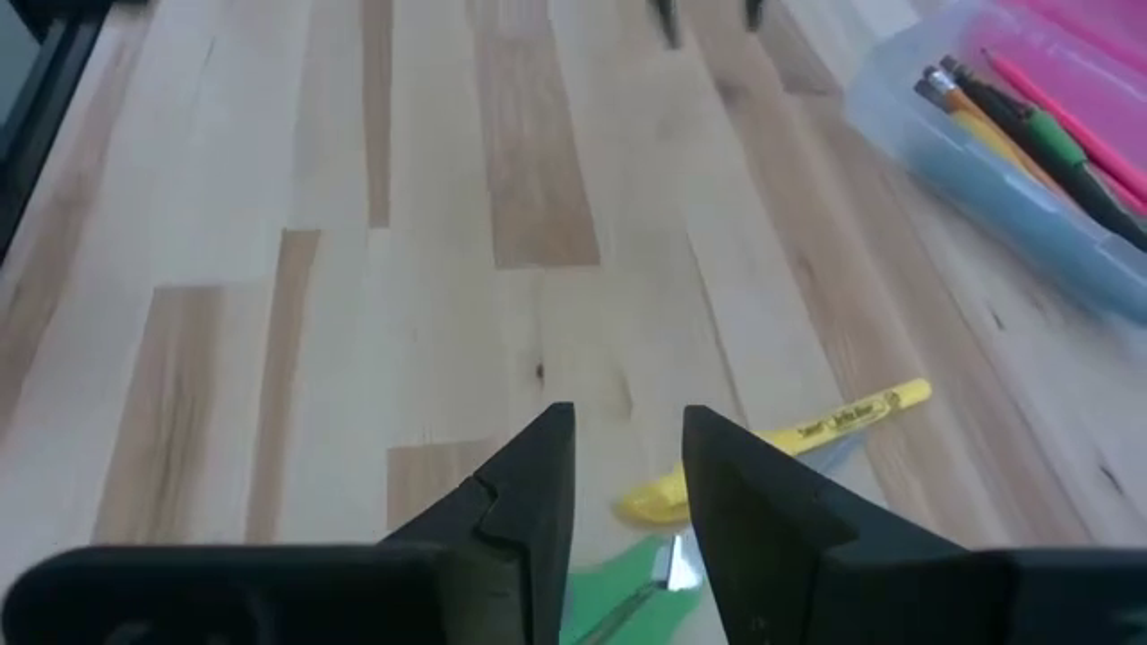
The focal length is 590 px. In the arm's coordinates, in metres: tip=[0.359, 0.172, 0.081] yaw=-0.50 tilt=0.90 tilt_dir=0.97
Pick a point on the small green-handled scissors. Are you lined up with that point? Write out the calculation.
Small green-handled scissors: pixel (628, 592)
Where the gripper would land, going straight down: (567, 533)
Error right in the picture ~ 0.018 m
Error up in the picture ~ -0.019 m
Picture right, in the arm's axes = (cos(yaw), sin(yaw)) = (cos(-0.50), sin(-0.50)) = (0.878, -0.479)
Picture up, in the arm's axes = (-sin(yaw), cos(yaw)) = (0.479, 0.878)
Move = error right * picture right + error up * picture up = 0.018 * (0.878, -0.479) + (-0.019) * (0.479, 0.878) = (0.007, -0.025) m
Goal = tip + move = (0.359, 0.172) + (0.007, -0.025) = (0.366, 0.147) m
Length of the move = sqrt(0.007**2 + (-0.025)**2) = 0.026 m
Lined up (within 0.02 m)? 0.026 >= 0.02, so no
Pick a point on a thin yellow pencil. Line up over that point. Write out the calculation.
Thin yellow pencil: pixel (843, 425)
Where the gripper would land, going straight down: (567, 533)
Error right in the picture ~ 0.106 m
Error up in the picture ~ 0.042 m
Picture right, in the arm's axes = (cos(yaw), sin(yaw)) = (cos(-0.50), sin(-0.50)) = (0.878, -0.479)
Picture up, in the arm's axes = (-sin(yaw), cos(yaw)) = (0.479, 0.878)
Move = error right * picture right + error up * picture up = 0.106 * (0.878, -0.479) + 0.042 * (0.479, 0.878) = (0.113, -0.014) m
Goal = tip + move = (0.359, 0.172) + (0.113, -0.014) = (0.472, 0.158) m
Length of the move = sqrt(0.113**2 + (-0.014)**2) = 0.114 m
Already lined up (within 0.02 m)? 0.114 >= 0.02, so no
